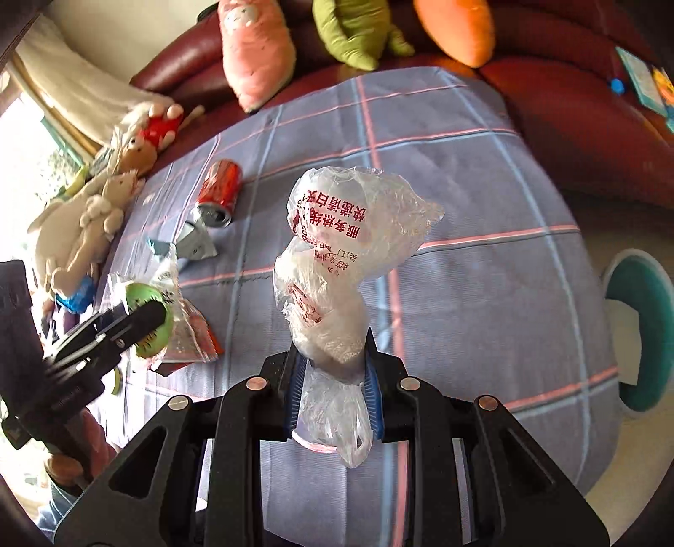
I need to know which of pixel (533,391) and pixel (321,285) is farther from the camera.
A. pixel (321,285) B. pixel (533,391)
B
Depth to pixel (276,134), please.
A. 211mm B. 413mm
B
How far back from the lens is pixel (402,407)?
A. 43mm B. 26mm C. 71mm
C
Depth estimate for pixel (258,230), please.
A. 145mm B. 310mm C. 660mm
B
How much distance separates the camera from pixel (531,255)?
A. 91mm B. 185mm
B
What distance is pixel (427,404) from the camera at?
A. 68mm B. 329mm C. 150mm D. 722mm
A
